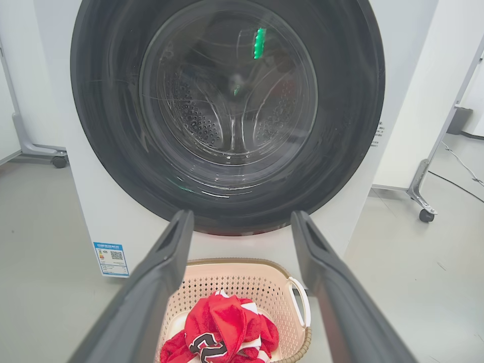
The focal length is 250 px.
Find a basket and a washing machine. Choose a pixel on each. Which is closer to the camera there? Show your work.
Basket: pixel (252, 279), depth: about 52.0 cm
Washing machine: pixel (229, 97), depth: about 44.2 cm
Depths: 44.2 < 52.0
Answer: washing machine
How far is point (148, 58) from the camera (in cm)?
37.8
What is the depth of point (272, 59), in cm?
39.2
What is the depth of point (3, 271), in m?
0.504
